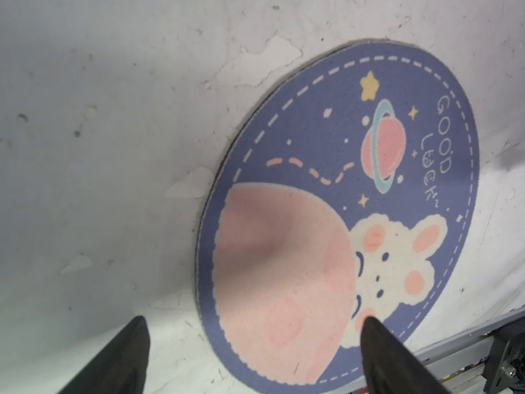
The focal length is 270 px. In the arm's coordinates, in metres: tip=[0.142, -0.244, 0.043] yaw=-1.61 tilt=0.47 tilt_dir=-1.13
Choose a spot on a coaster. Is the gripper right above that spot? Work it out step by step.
Coaster: pixel (337, 213)
Spot straight below the gripper: (234, 285)
Offset right in the image ≈ 0.054 m
Offset up in the image ≈ 0.023 m
Image right, in the arm's axes = (cos(yaw), sin(yaw)) = (cos(-1.61), sin(-1.61)) = (-0.039, -0.999)
Image up, in the arm's axes = (-sin(yaw), cos(yaw)) = (0.999, -0.039)
Move = offset right × image right + offset up × image up = 0.054 × (-0.039, -0.999) + 0.023 × (0.999, -0.039) = (0.021, -0.055) m
New position = tip + move = (0.142, -0.244) + (0.021, -0.055) = (0.163, -0.299) m
Length of the move = √(0.021² + (-0.055)²) = 0.059 m
Lined up (within 0.02 m)? 0.059 ≥ 0.02, so no
